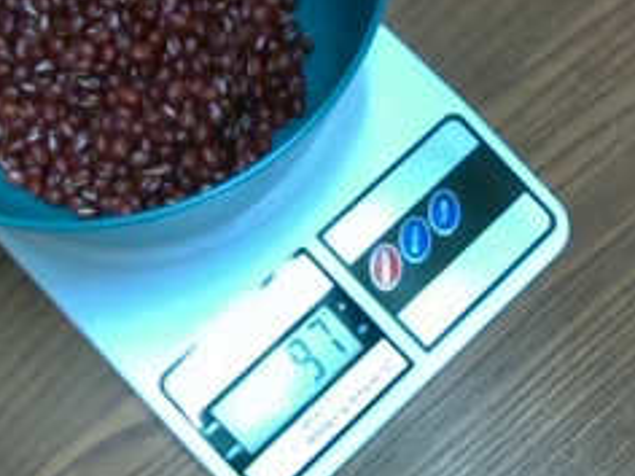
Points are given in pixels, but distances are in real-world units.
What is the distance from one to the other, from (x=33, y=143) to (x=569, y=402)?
0.201 m

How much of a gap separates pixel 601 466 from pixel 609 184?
0.106m

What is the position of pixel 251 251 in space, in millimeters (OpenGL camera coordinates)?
(-22, -5, -301)

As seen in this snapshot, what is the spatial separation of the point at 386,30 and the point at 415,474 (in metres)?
0.160

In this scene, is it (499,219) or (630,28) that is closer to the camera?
(499,219)

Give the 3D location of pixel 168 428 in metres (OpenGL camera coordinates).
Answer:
(-0.052, -0.067, -0.306)

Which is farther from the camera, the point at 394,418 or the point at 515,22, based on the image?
the point at 515,22

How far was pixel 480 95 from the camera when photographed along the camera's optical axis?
340 mm

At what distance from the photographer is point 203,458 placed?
286 mm

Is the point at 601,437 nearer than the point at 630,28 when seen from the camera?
Yes

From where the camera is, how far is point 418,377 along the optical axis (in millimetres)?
295

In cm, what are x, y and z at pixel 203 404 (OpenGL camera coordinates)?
(-3.8, -5.6, -29.0)

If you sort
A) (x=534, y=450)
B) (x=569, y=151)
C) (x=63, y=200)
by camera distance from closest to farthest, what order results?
(x=63, y=200)
(x=534, y=450)
(x=569, y=151)

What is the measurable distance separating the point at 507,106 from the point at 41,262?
0.593ft

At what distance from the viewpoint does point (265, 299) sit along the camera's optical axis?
29.8 centimetres

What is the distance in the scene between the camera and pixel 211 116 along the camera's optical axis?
11.09 inches

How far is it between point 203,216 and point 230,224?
0.055 m

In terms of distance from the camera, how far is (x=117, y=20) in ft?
0.953

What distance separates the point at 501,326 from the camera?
1.030 ft

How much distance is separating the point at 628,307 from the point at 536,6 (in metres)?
0.125

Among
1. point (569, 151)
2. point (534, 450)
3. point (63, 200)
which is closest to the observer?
point (63, 200)

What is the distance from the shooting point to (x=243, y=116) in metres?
0.287

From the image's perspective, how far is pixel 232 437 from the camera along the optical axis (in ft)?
0.943
